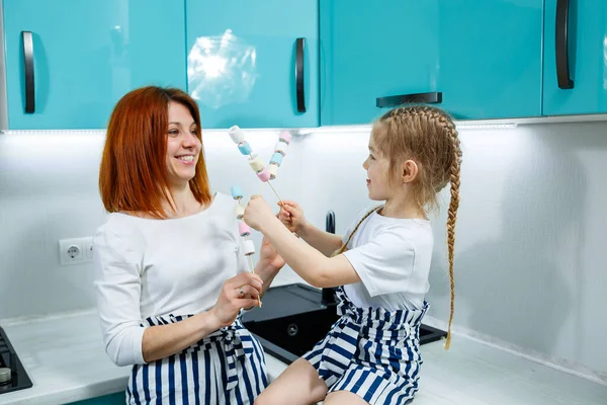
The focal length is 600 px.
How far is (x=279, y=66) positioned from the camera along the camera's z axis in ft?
5.69

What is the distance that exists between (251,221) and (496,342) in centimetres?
84

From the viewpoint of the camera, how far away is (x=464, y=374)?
144cm

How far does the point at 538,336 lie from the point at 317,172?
1.01 meters

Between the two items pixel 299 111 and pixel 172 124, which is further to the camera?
pixel 299 111

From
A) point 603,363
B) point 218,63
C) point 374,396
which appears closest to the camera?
point 374,396

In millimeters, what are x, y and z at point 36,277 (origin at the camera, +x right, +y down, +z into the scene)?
(-805, 228, 1811)

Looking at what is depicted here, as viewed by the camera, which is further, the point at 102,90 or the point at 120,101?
the point at 102,90

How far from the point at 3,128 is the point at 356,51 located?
2.98ft

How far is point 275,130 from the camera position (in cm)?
214

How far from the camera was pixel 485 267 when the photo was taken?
5.39 ft

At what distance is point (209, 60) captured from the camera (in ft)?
5.34

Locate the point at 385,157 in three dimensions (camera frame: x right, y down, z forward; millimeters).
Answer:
(172, -94, 1253)

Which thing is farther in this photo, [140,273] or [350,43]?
[350,43]

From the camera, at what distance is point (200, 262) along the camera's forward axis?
49.3 inches

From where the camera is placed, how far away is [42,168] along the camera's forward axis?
5.84ft

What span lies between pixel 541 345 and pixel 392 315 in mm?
528

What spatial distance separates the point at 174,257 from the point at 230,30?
73 cm

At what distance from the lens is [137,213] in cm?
124

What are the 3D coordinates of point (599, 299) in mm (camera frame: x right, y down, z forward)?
(684, 223, 1386)

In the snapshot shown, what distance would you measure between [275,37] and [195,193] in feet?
1.96

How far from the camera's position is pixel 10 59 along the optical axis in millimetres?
1375

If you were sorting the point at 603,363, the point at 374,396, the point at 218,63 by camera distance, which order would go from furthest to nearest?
the point at 218,63 → the point at 603,363 → the point at 374,396
